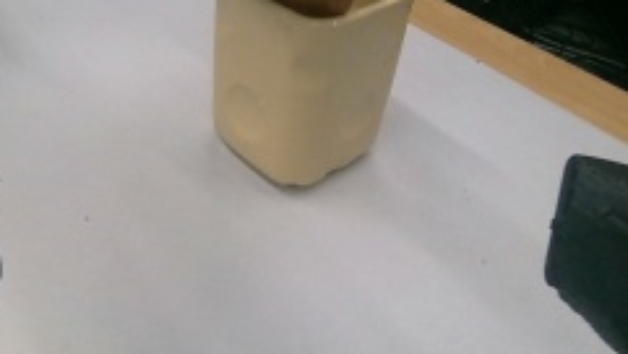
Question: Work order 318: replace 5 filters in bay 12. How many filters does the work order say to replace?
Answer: The work order says to replace 5 filters.

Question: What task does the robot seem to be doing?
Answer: Possibly reaching towards a cup-like container

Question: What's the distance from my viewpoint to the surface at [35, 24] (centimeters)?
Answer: Maybe 41.7 centimetres.

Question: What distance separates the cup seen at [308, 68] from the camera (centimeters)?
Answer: Depth: 26.5 centimetres.

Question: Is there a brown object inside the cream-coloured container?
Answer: Yes, part of a brown object shows at the top of the container.

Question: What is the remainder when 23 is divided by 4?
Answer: The remainder is 3

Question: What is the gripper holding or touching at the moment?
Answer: It doesn't appear to be holding or touching anything.

